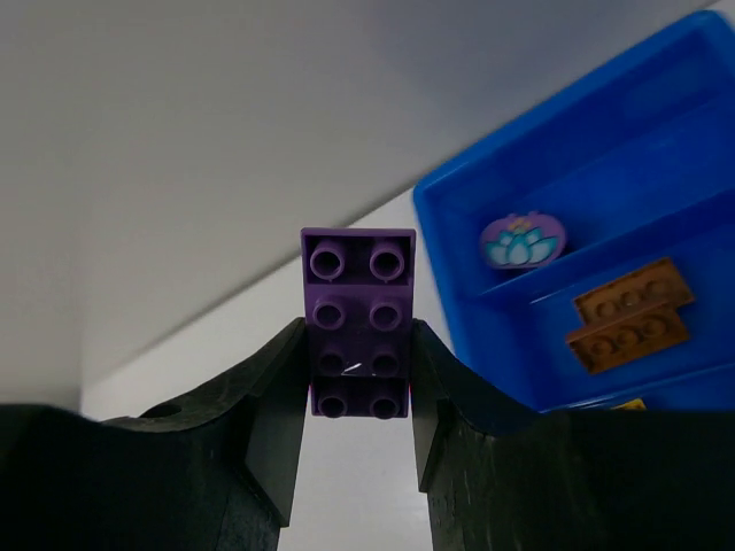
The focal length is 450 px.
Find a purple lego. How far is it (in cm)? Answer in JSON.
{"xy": [358, 270], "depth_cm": 12.8}
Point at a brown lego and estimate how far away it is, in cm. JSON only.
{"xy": [641, 330], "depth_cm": 27.2}
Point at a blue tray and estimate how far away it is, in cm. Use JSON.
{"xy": [626, 155], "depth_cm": 31.7}
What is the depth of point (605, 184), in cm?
32.3
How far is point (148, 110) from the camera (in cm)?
30.6
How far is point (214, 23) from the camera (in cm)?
25.8
